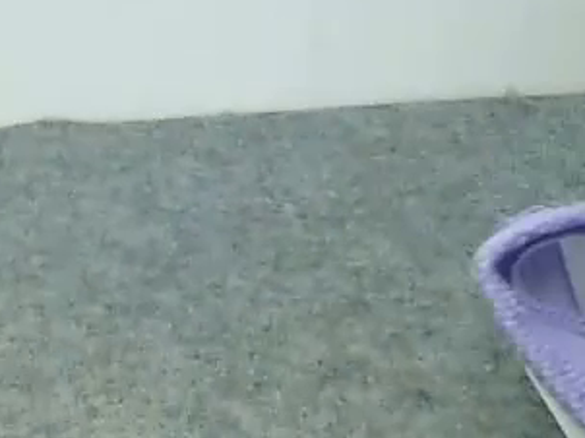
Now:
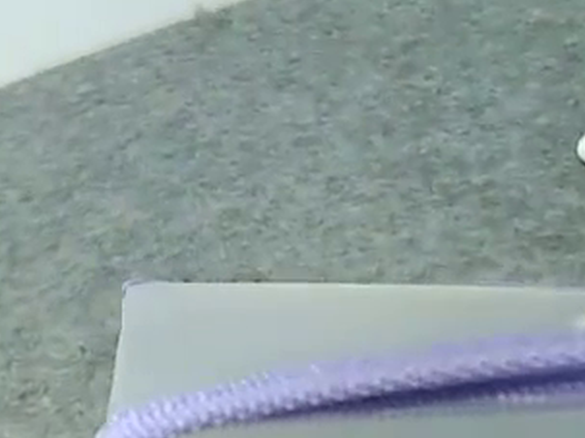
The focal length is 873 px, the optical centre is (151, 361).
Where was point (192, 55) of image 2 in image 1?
[491, 131]
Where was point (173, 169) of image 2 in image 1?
[444, 230]
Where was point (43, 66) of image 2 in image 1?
[347, 102]
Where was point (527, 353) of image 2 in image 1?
out of view
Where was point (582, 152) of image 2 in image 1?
out of view
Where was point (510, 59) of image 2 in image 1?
out of view
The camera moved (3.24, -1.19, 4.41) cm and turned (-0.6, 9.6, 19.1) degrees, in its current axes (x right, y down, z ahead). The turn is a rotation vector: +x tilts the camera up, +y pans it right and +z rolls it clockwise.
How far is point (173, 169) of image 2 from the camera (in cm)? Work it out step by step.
In image 1: (444, 230)
Lens distortion: small
Without the rotation = (444, 230) rotated by (0.6, -9.6, -19.1) degrees = (234, 164)
Parallax in x = 234 - 173 = 61 px
Pixels from centre = 234 - 151 = 83 px
Depth = (focal length * move right - pixels from centre * move ahead) / parallax = (873 * 3.24 - 83 * 4.41) / 61 = (2828.52 - 366.03) / 61 = 2462.49 / 61 = 40.4 cm
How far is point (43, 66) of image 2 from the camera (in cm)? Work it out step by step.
In image 1: (347, 102)
Lens distortion: small
Without the rotation = (347, 102) rotated by (0.6, -9.6, -19.1) degrees = (105, 71)
Parallax in x = 105 - 43 = 62 px
Pixels from centre = 105 - 151 = -46 px
Depth = (focal length * move right - pixels from centre * move ahead) / parallax = (873 * 3.24 - (-46) * 4.41) / 62 = (2828.52 - (-202.86)) / 62 = 3031.38 / 62 = 48.9 cm
